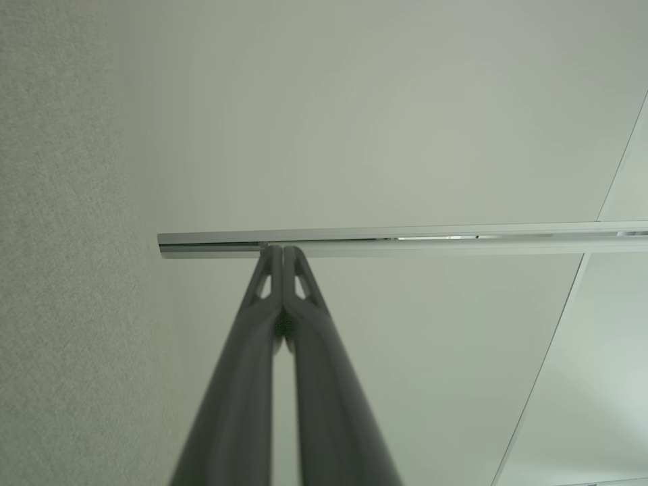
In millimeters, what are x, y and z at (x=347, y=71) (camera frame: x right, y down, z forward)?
(45, -316, 606)

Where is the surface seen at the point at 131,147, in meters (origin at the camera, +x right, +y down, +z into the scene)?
(-0.210, -0.105, 0.341)

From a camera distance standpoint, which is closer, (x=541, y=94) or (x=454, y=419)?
(x=541, y=94)

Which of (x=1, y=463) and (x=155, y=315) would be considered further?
(x=155, y=315)

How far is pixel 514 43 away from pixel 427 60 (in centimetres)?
14.4

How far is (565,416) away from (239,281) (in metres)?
0.977

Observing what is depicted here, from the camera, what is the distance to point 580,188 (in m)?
0.712

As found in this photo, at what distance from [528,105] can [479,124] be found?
0.297 ft

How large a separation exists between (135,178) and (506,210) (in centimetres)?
69.7

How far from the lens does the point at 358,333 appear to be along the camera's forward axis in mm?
810

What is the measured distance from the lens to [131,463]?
299 mm

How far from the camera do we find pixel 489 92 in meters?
0.625

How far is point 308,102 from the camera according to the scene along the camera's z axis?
0.623 m

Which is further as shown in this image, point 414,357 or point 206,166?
point 414,357

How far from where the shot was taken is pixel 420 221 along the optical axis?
30.27 inches

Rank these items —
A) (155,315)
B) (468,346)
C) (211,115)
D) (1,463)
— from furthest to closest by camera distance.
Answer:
(468,346) → (211,115) → (155,315) → (1,463)

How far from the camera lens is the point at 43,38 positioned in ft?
0.655

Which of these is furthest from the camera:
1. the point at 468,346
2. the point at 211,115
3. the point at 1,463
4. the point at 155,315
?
the point at 468,346

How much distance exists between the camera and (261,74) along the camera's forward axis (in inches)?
23.24

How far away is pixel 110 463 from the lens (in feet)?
0.867

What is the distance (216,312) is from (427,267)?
523 millimetres

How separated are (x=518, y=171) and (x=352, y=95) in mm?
361

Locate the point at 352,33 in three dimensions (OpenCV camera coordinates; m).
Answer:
(0.050, -0.370, 0.576)
